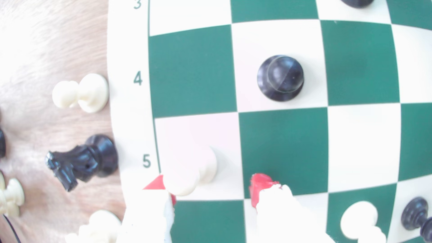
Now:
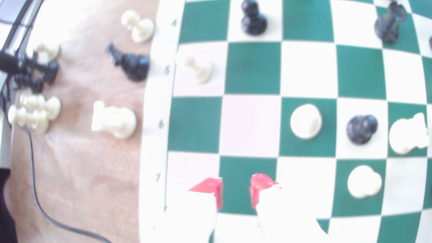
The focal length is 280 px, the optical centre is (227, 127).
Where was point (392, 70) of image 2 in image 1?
out of view
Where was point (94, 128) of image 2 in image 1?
out of view
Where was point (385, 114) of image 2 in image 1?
out of view
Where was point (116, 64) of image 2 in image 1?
[69, 186]
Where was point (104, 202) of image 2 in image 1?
out of view
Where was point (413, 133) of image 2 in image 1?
out of view
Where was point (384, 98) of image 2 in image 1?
out of view
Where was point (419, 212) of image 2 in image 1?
out of view
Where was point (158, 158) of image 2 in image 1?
out of view
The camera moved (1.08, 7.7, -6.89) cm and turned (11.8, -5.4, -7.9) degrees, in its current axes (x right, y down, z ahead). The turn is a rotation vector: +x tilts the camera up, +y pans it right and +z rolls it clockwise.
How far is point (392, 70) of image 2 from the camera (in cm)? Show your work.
Same point in image 1: out of view, so can't triangulate
Depth by eye ≈ 15.3 cm
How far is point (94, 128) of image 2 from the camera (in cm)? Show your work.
Same point in image 1: out of view, so can't triangulate
Depth by eye ≈ 16.2 cm
